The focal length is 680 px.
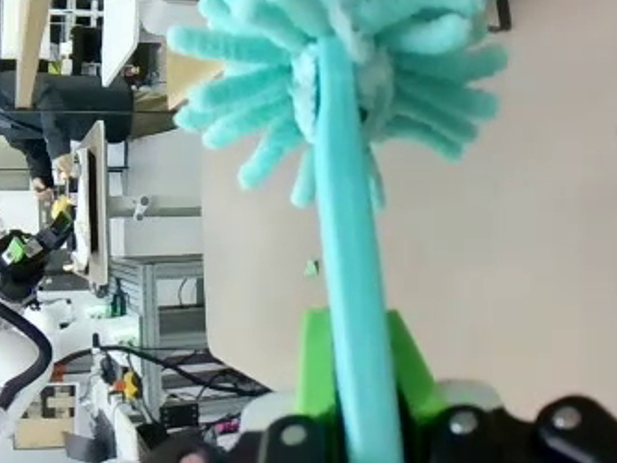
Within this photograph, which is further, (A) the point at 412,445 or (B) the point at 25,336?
(B) the point at 25,336

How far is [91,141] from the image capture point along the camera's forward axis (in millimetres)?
2382

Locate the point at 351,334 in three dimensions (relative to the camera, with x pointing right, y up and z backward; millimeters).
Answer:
(8, -18, -118)

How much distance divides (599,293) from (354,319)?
35.9cm

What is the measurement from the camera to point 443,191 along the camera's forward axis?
0.575 m

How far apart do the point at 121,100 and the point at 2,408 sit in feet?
5.889

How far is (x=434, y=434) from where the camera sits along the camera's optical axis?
0.109 m

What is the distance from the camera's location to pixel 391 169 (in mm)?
648

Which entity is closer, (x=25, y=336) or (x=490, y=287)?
(x=490, y=287)

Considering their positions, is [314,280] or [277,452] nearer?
[277,452]

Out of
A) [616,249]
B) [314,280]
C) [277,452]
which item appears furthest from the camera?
[314,280]

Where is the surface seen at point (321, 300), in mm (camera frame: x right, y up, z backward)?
(15, -81, -783)

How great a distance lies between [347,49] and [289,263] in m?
0.736

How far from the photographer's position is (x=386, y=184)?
2.161 ft

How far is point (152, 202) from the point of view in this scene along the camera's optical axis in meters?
2.519

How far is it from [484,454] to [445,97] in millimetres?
86

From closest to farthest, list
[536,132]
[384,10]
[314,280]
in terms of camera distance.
[384,10] < [536,132] < [314,280]

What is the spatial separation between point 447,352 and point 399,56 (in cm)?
47.0

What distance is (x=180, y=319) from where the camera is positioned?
107.59 inches

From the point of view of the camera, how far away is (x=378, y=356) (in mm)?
117

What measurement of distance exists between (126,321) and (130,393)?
0.942 ft

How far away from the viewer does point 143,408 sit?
245.8cm

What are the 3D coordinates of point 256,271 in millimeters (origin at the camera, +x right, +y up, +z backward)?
(-74, -58, -961)
